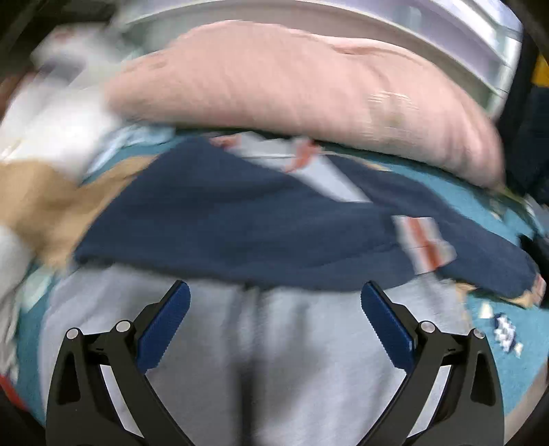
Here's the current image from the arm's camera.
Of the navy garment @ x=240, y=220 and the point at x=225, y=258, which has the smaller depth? Going with the point at x=225, y=258.
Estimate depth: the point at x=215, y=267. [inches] The depth is 7.0 in.
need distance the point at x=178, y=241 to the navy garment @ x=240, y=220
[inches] Straight line: 2.6 in.
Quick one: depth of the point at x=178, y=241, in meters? Somewhere near 0.190 m.
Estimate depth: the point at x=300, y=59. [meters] Depth: 0.277 m.
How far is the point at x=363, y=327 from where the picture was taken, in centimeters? Looks like 15.2 cm.
